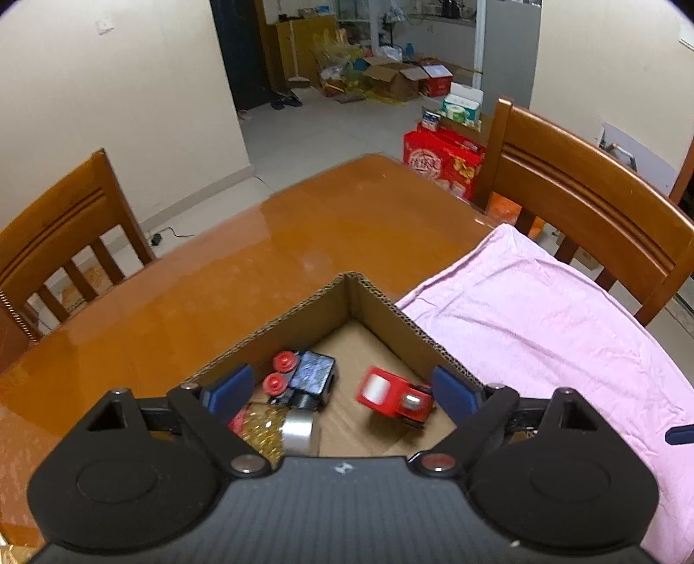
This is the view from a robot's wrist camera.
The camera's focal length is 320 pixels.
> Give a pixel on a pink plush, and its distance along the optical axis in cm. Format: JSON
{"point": null, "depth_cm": null}
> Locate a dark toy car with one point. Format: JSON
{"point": [303, 377]}
